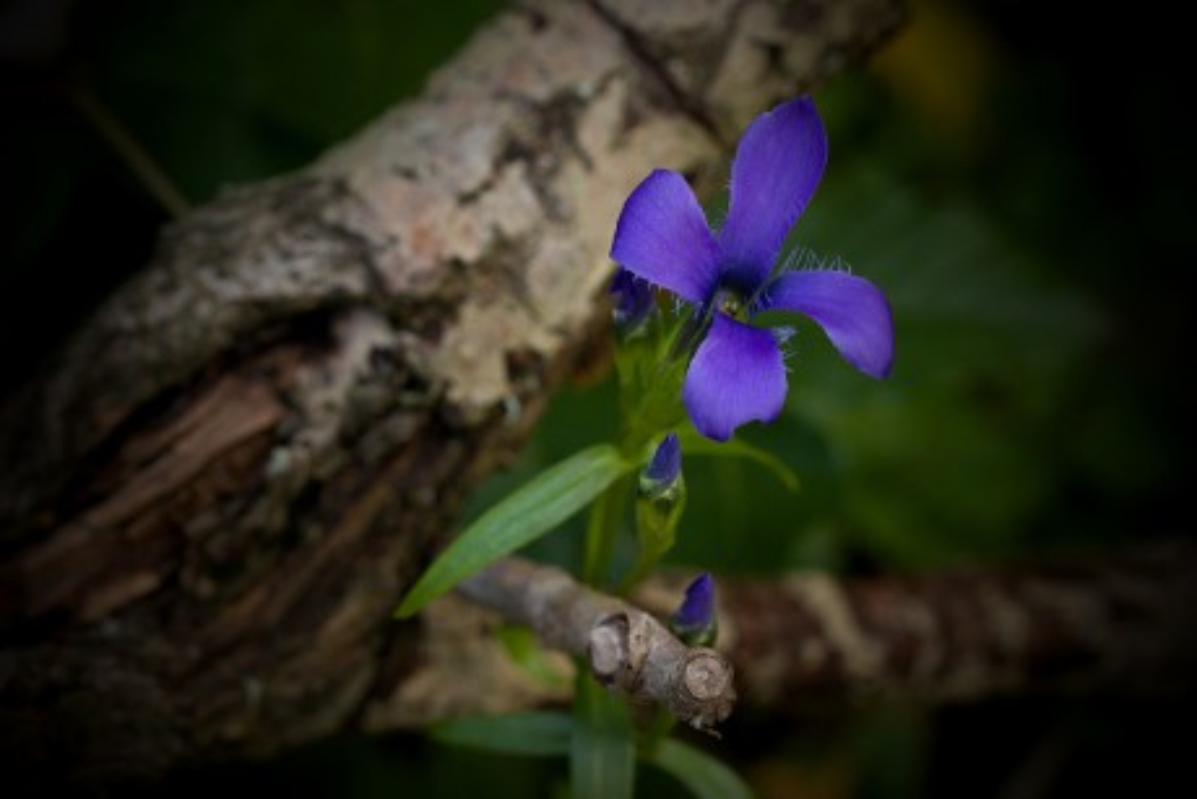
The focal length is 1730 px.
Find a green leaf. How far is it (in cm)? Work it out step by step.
Pixel: (519, 519)
Opposite edges: (396, 610), (618, 451)
Span in the image = sqrt((618 - 396)^2 + (610 - 451)^2) = 273 px
Real span ≈ 4.0 cm
Depth = focal length * real span / span in the image = 1730 * 4.0 / 273 = 25.3 cm
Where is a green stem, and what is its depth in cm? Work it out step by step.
Pixel: (605, 532)
Opposite edges: (589, 584), (620, 477)
Span in the image = sqrt((620 - 589)^2 + (584 - 477)^2) = 111 px
Real span ≈ 1.8 cm
Depth = focal length * real span / span in the image = 1730 * 1.8 / 111 = 28.1 cm
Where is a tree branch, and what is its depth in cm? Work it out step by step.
Pixel: (610, 638)
Opposite edges: (482, 571), (732, 704)
Span in the image = sqrt((732 - 482)^2 + (704 - 571)^2) = 283 px
Real span ≈ 3.7 cm
Depth = focal length * real span / span in the image = 1730 * 3.7 / 283 = 22.6 cm
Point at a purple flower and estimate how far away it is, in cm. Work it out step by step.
Pixel: (748, 271)
Opposite edges: (745, 131), (771, 420)
Span in the image = sqrt((771 - 745)^2 + (420 - 131)^2) = 290 px
Real span ≈ 3.8 cm
Depth = focal length * real span / span in the image = 1730 * 3.8 / 290 = 22.7 cm
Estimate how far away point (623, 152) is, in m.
0.304
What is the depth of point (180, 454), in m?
0.277
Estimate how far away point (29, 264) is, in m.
0.355
